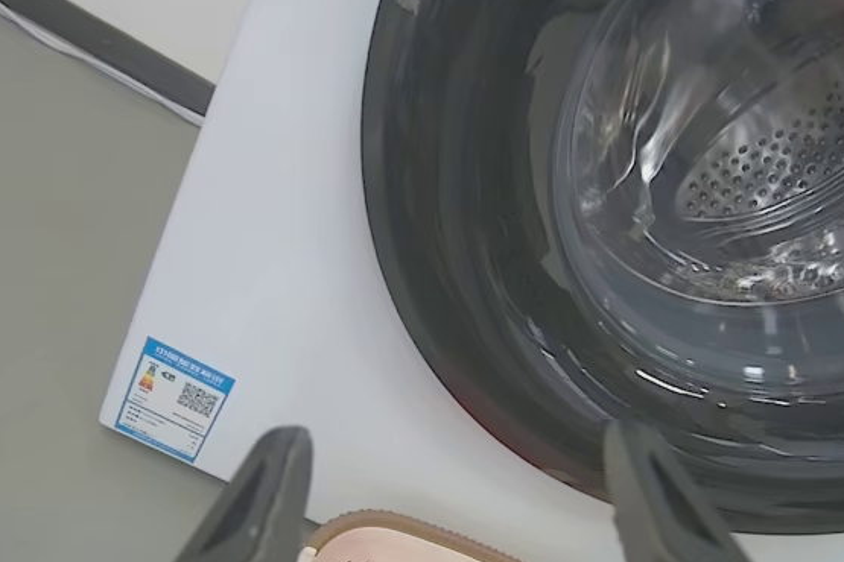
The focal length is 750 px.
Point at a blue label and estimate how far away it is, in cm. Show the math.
Position in the image: (172, 377)
Endpoints: (129, 382), (215, 423)
Size in pixels = √((215 − 129)² + (423 − 382)²) = 95 px
Actual size ≈ 7.2 cm
Distance = focal length × actual size ÷ size in pixels = 750 × 7.2 ÷ 95 = 56.8 cm
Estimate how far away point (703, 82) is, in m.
0.418
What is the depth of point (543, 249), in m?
0.450
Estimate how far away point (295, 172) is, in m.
0.442
